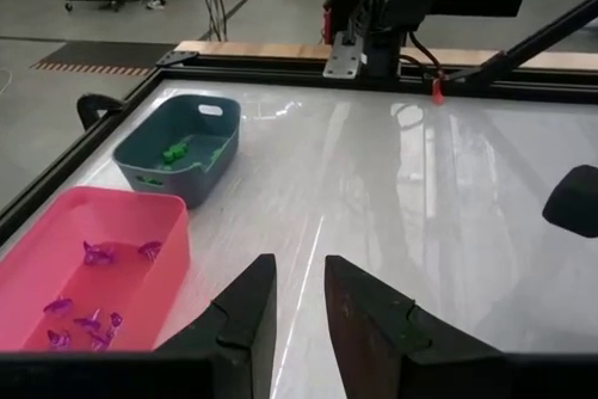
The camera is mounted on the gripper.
Input: Tell me if the pink bin at [115, 219] is up or down from the teal bin at [173, 157] in this photo.
Output: Down.
Input: To head to the thin purple trinket at [99, 256], should the teal bin at [173, 157] move down or up in the image?
Output: Down.
Input: Hey, the gripper's getting a bit close to the thin purple trinket at [99, 256] — which way should it scoot sideways to back off?
Output: Right.
Input: For horizontal centring in the photo, must the teal bin at [173, 157] travel left or right?
Output: Right.
